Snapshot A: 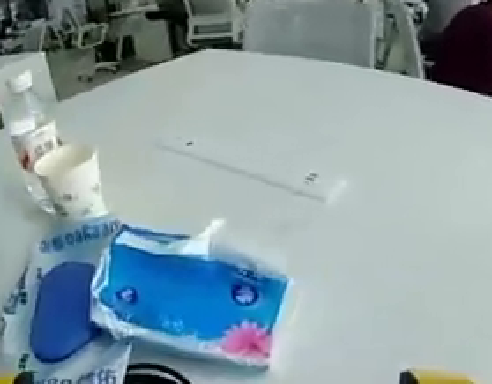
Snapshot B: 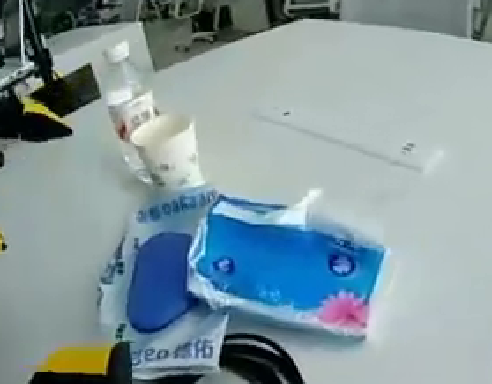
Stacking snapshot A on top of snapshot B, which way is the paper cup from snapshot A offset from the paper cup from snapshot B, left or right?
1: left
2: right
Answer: 1
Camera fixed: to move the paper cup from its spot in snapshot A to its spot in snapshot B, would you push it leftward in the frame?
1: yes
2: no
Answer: 2
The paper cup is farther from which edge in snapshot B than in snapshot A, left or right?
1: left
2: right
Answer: 1
